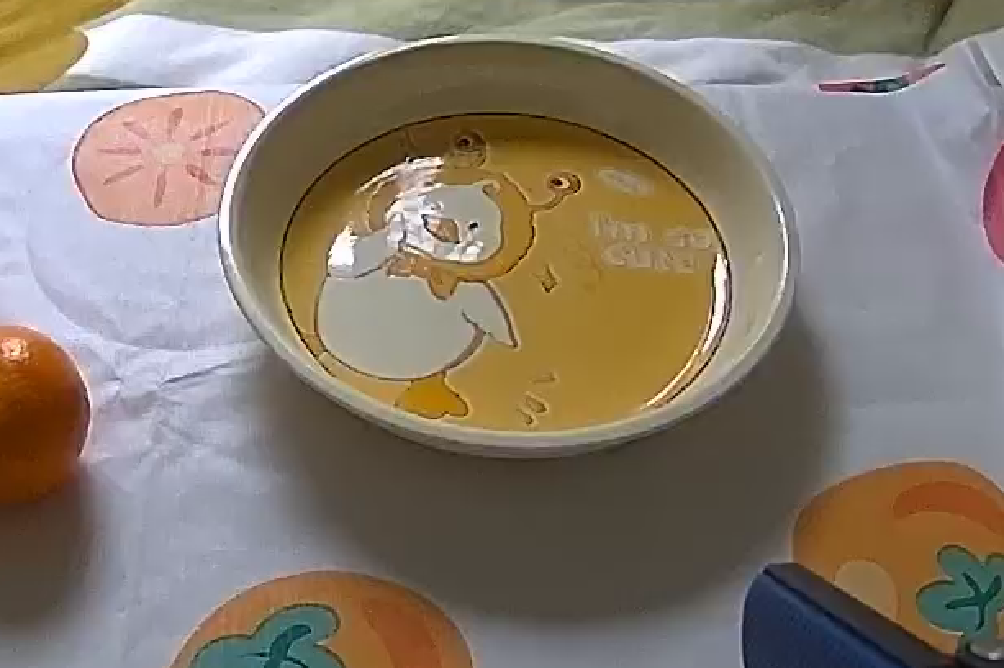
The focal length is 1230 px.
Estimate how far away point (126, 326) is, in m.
0.427
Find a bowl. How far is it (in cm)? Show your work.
Position in the image: (521, 249)
Edge pixels: (222, 227), (795, 268)
Size in pixels = √((795 - 222)² + (268 - 227)²) = 574 px
Real size ≈ 19.6 cm
Depth = focal length × real size / size in pixels = 1230 × 19.6 / 574 = 42.0 cm
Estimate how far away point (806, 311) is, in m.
0.421
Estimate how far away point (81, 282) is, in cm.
44.3
